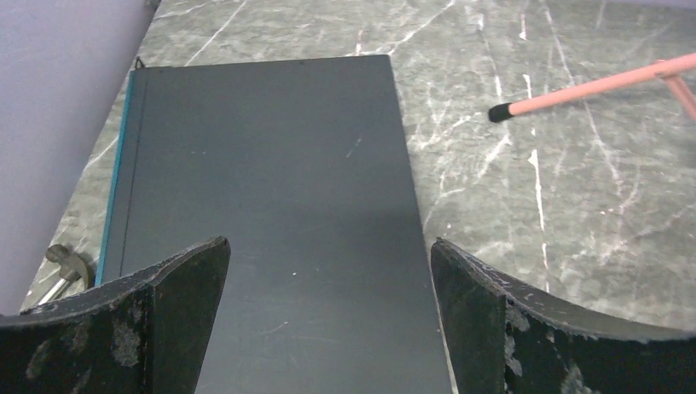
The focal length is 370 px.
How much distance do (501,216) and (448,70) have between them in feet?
0.663

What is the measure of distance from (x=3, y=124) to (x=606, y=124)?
2.109ft

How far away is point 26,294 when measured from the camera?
1.198 ft

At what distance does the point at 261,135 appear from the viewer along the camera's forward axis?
1.230 ft

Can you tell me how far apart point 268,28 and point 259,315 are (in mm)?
376

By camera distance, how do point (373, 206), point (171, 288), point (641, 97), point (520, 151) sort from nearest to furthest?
point (171, 288), point (373, 206), point (520, 151), point (641, 97)

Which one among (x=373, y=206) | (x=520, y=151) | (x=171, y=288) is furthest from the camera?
(x=520, y=151)

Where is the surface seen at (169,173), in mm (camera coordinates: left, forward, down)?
(173, 354, -23)

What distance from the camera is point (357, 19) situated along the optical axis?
504 millimetres

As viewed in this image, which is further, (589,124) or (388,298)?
(589,124)

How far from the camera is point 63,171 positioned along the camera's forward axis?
399mm

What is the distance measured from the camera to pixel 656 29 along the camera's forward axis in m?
0.519

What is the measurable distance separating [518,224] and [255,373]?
29.7 centimetres

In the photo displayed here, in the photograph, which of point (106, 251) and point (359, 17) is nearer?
point (106, 251)

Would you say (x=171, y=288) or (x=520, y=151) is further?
(x=520, y=151)

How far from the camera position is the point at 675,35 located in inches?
20.28

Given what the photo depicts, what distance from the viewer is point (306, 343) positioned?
29.9 cm

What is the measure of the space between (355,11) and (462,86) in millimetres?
185

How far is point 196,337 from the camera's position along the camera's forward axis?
11.5 cm

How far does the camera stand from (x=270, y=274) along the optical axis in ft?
1.050

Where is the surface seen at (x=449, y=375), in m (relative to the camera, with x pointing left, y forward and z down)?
(-0.082, 0.293, 0.143)

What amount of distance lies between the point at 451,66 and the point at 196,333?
45.6 cm

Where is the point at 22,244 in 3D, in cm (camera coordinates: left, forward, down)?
(32.4, 35.8, 4.7)
